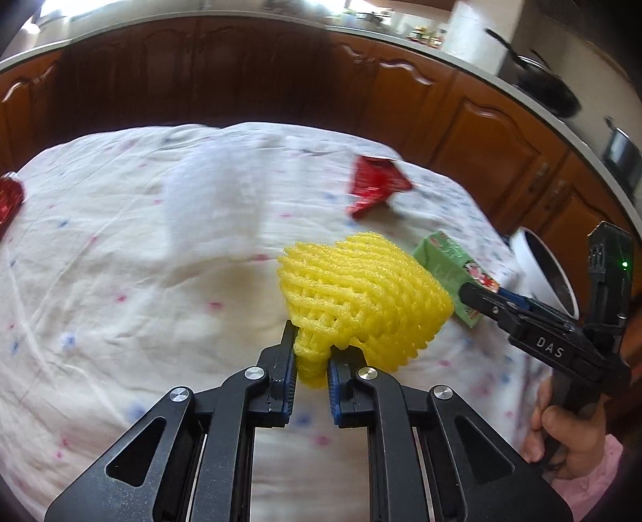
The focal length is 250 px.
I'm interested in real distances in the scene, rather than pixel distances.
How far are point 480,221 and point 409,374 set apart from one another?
305mm

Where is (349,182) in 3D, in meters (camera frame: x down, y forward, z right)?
(-0.099, 0.286, 0.048)

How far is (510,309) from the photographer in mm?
135

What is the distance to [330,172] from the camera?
0.289 metres

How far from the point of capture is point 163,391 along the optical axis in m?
0.109

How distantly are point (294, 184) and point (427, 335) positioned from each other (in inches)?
7.98

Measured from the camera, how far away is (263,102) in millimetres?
1211

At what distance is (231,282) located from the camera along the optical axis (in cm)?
16.6

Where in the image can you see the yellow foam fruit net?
[361,293]

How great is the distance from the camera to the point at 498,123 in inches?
19.27

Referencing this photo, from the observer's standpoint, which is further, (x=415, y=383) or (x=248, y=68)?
(x=248, y=68)

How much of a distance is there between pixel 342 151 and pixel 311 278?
287 millimetres

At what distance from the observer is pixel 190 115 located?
1.070 meters

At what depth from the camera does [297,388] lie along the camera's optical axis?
0.436 ft

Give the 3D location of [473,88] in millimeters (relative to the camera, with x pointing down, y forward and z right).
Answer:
(-560, 507, 523)

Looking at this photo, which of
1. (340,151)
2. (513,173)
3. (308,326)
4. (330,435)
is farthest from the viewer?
(513,173)

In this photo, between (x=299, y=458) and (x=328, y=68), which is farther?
(x=328, y=68)

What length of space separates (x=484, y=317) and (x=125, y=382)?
0.997ft
